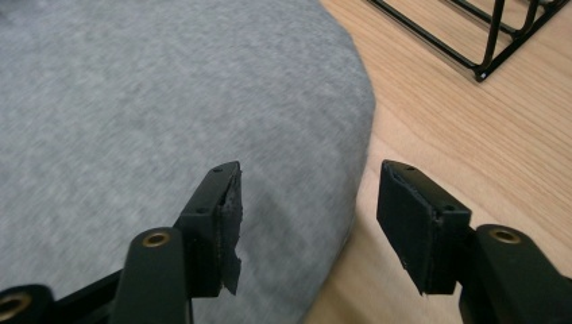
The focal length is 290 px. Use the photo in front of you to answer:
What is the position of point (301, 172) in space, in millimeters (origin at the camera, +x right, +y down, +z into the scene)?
(6, 4, 115)

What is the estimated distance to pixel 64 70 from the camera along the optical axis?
0.145m

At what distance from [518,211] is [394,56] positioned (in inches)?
3.49

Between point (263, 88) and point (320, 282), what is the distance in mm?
87

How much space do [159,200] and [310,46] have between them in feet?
0.340

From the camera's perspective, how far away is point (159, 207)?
0.351 feet

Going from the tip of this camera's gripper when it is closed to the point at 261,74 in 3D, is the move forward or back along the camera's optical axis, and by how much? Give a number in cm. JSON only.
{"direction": "forward", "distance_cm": 2.9}

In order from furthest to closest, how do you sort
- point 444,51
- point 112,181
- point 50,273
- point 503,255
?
point 444,51, point 112,181, point 50,273, point 503,255

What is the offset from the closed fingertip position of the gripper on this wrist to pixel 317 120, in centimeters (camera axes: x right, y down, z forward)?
(0.5, -2.4, 1.4)

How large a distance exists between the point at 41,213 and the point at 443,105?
0.582ft

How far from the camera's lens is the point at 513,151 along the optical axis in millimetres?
126

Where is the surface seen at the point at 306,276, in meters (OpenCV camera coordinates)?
(0.008, 0.040, 0.104)

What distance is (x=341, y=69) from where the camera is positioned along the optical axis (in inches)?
5.61

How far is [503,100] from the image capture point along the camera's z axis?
0.447 feet

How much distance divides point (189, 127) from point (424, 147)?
10.4 centimetres

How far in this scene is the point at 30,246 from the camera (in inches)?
4.29

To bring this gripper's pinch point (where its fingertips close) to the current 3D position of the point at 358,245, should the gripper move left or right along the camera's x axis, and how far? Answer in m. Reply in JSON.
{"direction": "right", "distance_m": 0.019}

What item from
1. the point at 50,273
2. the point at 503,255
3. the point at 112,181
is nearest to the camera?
the point at 503,255

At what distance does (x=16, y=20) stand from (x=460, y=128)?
236mm

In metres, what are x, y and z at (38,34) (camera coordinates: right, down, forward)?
(-0.132, -0.068, 0.155)

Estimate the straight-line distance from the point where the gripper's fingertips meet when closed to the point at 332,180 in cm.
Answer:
1.0

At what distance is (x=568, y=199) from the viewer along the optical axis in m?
0.118

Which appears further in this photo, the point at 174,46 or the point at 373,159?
the point at 174,46

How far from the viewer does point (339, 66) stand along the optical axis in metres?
0.143

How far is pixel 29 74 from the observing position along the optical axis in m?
0.144
